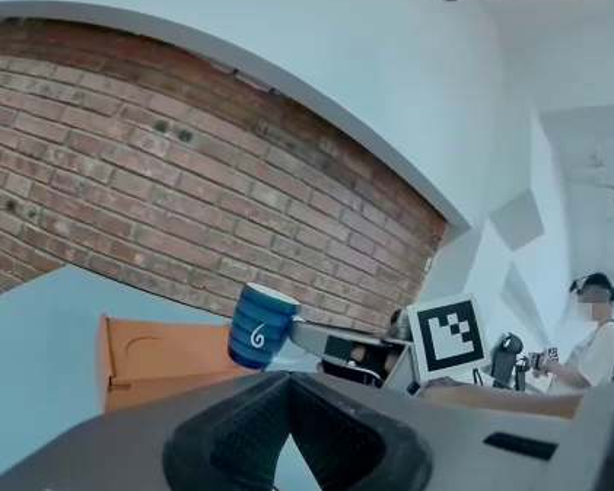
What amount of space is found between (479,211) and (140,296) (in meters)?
1.260

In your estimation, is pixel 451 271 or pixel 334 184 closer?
pixel 334 184

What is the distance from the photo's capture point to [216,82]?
521mm

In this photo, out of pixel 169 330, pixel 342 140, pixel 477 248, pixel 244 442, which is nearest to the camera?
pixel 244 442

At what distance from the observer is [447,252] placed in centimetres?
90.7

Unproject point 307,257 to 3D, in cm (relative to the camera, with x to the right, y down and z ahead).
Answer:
(0.0, 3.7, 69.5)

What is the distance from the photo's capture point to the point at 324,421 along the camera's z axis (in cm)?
7.1

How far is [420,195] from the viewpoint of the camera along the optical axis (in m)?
0.872

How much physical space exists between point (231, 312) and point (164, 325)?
324mm

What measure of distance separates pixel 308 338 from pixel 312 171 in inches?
21.91

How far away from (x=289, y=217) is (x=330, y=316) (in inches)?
14.91

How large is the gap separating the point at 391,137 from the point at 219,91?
50.2 centimetres

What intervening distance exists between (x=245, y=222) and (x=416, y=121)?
0.623 meters

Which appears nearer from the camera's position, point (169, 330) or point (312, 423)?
point (312, 423)

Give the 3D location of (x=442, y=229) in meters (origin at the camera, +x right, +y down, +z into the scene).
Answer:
(0.627, -0.083, 0.957)

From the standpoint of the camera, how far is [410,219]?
86.1cm

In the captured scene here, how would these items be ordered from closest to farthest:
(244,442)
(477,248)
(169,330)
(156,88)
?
(244,442)
(169,330)
(156,88)
(477,248)

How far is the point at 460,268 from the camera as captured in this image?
2.709 feet

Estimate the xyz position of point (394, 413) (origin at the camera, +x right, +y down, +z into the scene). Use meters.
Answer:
(0.031, 0.055, 0.059)

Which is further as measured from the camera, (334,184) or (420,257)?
(420,257)

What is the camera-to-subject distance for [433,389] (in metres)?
0.160

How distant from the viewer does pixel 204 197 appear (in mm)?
552

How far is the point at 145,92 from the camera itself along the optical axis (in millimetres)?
446
